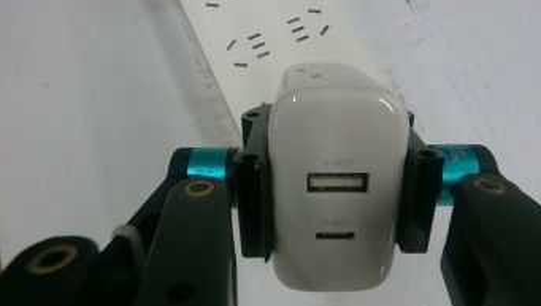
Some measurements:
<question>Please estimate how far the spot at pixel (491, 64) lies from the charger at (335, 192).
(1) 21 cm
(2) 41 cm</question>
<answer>1</answer>
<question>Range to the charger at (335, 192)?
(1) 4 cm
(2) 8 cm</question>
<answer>2</answer>
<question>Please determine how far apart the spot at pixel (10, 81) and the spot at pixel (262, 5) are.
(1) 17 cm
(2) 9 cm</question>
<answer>1</answer>
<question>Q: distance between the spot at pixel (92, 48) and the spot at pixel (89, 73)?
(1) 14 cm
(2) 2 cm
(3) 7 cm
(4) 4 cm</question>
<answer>2</answer>
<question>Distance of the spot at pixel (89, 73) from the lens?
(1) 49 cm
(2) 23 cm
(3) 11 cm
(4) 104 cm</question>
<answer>2</answer>
